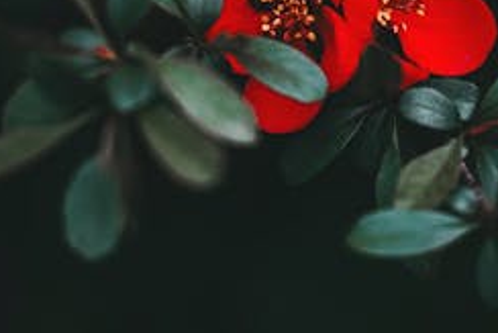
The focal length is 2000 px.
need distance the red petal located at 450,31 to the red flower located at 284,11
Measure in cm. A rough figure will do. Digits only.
4
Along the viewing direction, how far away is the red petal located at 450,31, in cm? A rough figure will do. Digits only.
44
